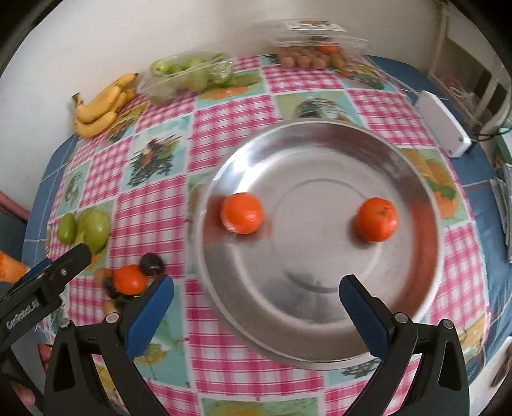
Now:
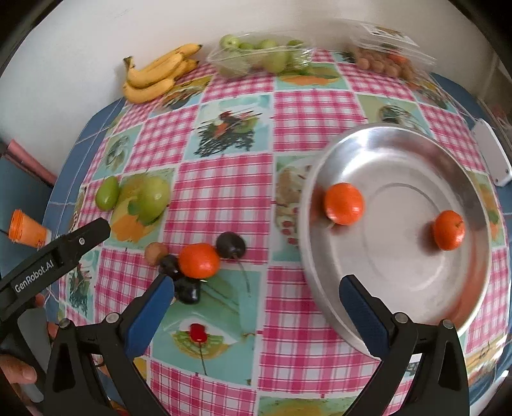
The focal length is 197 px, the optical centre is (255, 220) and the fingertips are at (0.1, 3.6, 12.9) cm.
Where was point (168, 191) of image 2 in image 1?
[108, 222]
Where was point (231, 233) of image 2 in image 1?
[151, 254]
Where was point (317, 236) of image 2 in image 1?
[218, 248]
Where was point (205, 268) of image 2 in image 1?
[133, 286]
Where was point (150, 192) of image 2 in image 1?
[93, 225]
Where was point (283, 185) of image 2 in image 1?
[194, 203]
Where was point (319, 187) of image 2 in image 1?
[216, 201]
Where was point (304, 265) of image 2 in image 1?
[201, 279]
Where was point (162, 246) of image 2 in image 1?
[106, 271]
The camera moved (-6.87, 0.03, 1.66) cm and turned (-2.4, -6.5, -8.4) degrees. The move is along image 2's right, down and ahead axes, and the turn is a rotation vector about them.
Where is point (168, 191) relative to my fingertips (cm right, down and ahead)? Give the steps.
Match in image 1: (108, 222)
Lens distortion: too large to triangulate
Estimated depth ≈ 21.3 cm
Right of the camera ≈ -10.2 cm
Down from the camera ≈ -3.4 cm
From the fingertips = (right, down, depth) − fingertips = (-10.2, -3.4, 21.3) − (0.1, 3.6, 12.9) = (-10.3, -7.0, 8.4) cm
Would closing now pinch that exact spot? no
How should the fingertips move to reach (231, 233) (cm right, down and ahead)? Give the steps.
Match in image 1: (151, 254)
Lens distortion: too large to triangulate
Estimated depth ≈ 17.4 cm
Right of the camera = (x − centre x) × depth ÷ focal length = (231 − 255) × 17.4 ÷ 197 = -2.1 cm
Down from the camera = (y − centre y) × depth ÷ focal length = (233 − 220) × 17.4 ÷ 197 = 1.1 cm
From the fingertips = (right, down, depth) − fingertips = (-2.1, 1.1, 17.4) − (0.1, 3.6, 12.9) = (-2.2, -2.5, 4.5) cm
Would closing now pinch that exact spot? no
